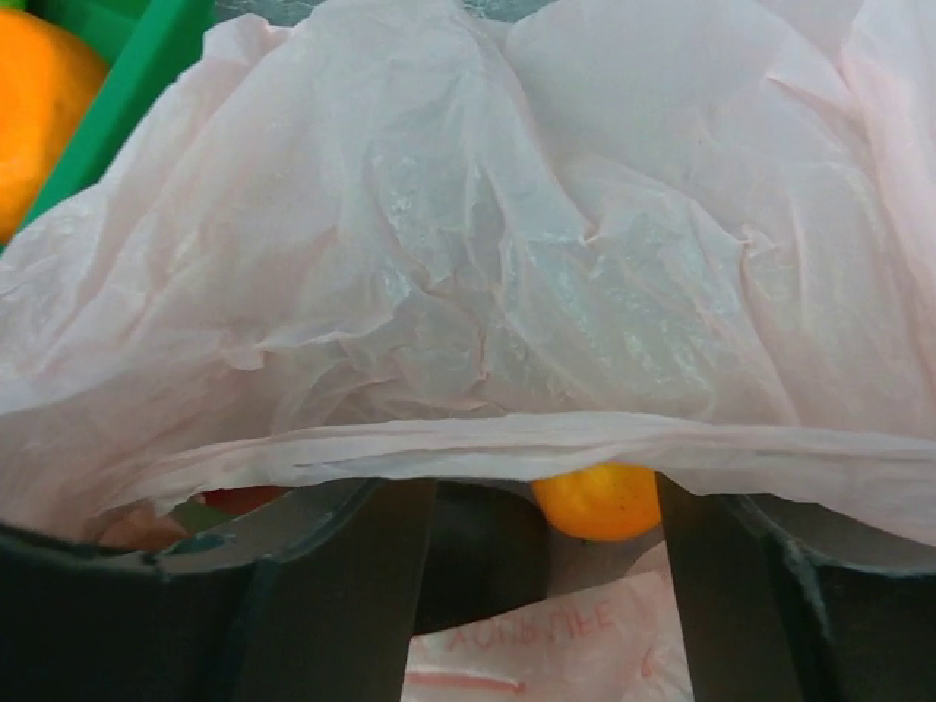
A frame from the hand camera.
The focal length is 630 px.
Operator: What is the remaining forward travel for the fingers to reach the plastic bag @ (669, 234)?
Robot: 0.6 cm.
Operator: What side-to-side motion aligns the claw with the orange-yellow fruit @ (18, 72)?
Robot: 18.2 cm left.
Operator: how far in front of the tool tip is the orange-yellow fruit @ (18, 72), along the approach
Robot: 13.0 cm.
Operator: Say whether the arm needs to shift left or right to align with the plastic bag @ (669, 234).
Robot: Right.
